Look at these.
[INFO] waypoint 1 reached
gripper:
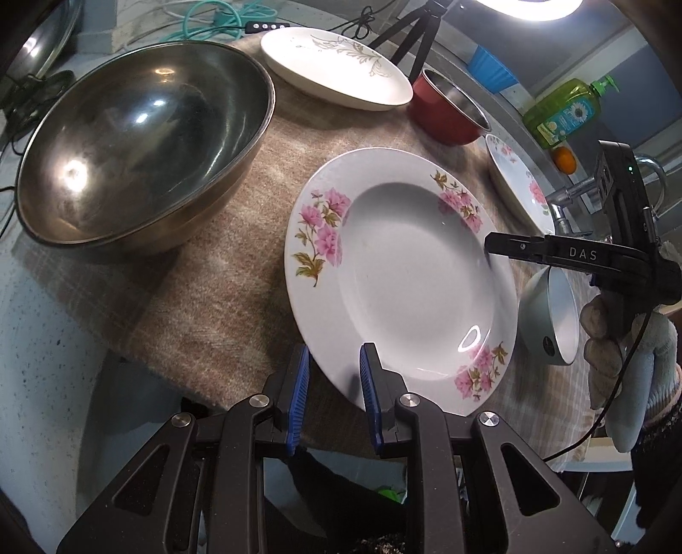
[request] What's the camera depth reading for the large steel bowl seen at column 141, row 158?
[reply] 13.2 cm
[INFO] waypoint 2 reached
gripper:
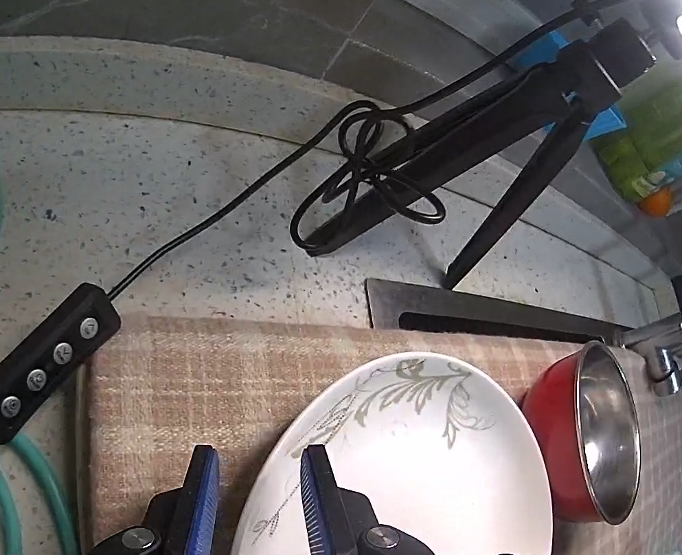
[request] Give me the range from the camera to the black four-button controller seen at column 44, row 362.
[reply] 11.8 cm
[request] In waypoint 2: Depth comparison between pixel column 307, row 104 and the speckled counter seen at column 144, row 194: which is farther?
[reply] Pixel column 307, row 104
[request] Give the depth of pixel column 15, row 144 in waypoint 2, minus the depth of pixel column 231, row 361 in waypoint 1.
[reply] 4.2 cm
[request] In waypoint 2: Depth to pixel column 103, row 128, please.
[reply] 20.8 cm
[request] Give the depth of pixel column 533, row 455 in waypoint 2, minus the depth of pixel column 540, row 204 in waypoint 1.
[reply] -13.2 cm
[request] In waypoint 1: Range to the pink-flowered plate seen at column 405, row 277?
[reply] 18.1 cm
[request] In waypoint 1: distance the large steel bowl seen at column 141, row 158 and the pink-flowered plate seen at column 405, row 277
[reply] 21.2 cm
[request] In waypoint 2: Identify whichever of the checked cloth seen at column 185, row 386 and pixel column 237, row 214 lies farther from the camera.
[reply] Pixel column 237, row 214
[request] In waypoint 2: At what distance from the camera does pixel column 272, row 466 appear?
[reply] 12.1 cm
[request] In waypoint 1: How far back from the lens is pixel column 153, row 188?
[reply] 13.5 cm
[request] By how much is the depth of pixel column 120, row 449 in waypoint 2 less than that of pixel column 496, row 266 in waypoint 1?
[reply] 8.3 cm
